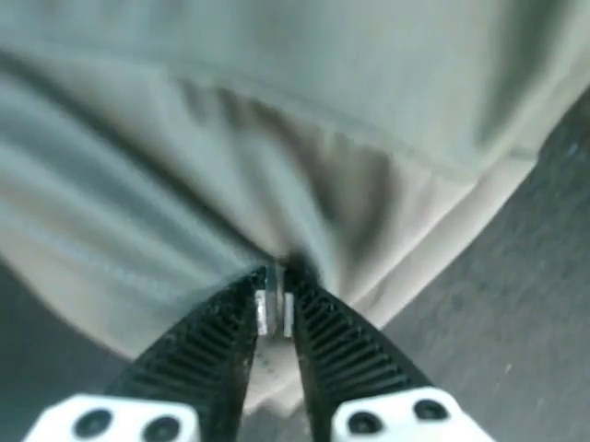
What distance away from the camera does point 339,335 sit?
0.100m

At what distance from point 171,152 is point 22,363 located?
0.318 ft

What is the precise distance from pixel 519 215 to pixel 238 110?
3.23 inches

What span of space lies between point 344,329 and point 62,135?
8.8 centimetres

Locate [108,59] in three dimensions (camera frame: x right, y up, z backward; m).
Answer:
(-0.047, 0.039, -0.100)

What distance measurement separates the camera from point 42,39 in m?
0.099

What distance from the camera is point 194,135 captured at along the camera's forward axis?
107 mm

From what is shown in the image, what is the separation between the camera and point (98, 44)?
9.9cm

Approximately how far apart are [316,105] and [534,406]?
13.0cm

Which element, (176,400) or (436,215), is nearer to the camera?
(176,400)

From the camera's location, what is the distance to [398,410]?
77 mm

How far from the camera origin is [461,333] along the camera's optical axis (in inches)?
5.28

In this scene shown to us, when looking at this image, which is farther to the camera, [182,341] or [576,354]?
[576,354]

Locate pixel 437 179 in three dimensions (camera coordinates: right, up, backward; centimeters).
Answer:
(3.4, 1.1, -10.8)

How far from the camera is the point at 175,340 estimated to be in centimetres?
9.6

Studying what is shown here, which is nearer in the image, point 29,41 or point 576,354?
point 29,41

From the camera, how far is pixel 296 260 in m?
0.121

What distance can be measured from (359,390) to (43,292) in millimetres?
102

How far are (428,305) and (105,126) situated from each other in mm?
105

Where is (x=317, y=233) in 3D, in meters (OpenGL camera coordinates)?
(0.004, -0.003, -0.117)

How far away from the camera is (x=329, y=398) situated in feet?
0.274
